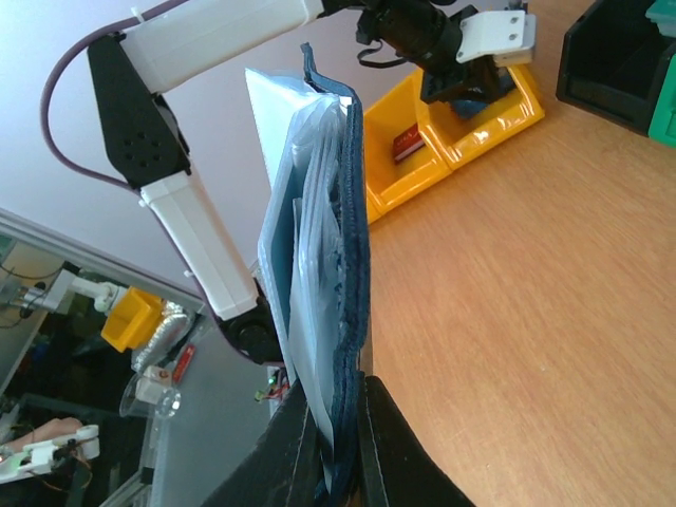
> Quick one: depth of the small red flat card located at <409, 139>?
Approximately 638 mm.
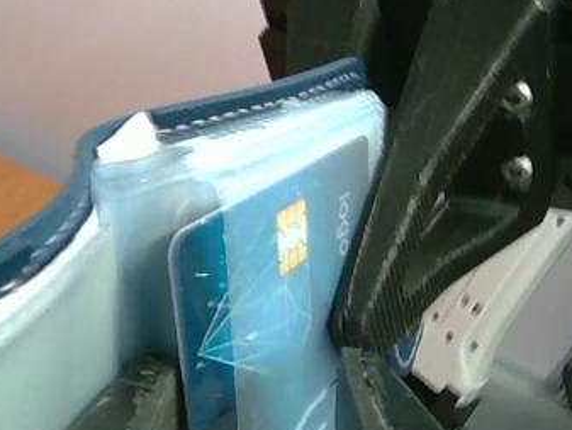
> Quick one: depth of point <360, 281>?
Approximately 116 mm.
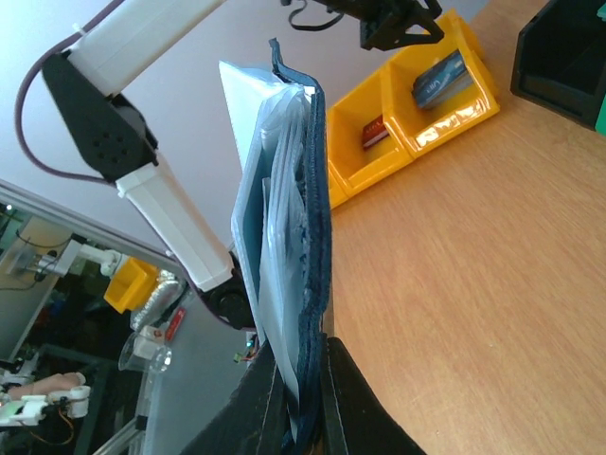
> Quick one: depth of point <579, 259>?
Approximately 324 mm.
